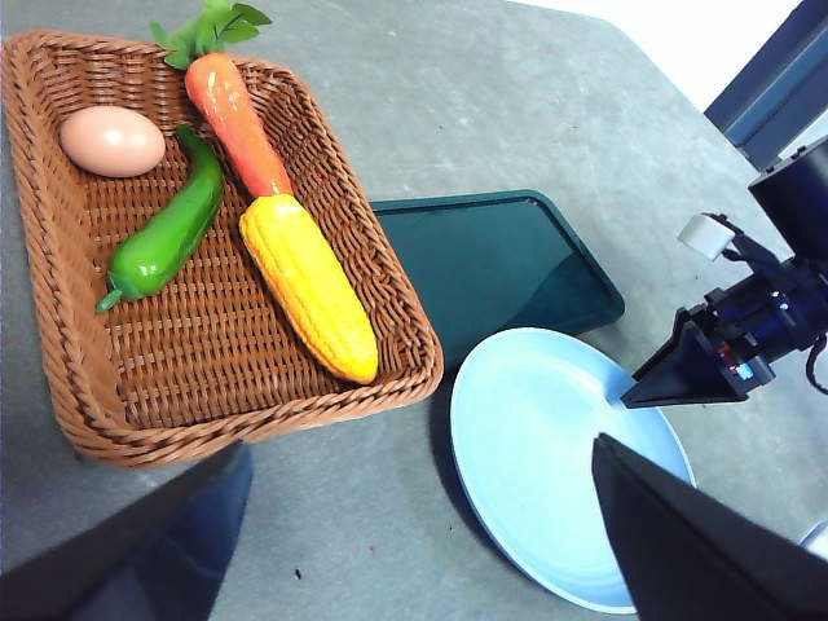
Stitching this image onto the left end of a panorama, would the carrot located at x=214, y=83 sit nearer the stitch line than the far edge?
No

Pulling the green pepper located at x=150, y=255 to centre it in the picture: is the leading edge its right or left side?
Right

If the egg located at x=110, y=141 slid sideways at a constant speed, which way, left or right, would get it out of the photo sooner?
Left

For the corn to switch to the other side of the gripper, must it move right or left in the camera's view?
Right

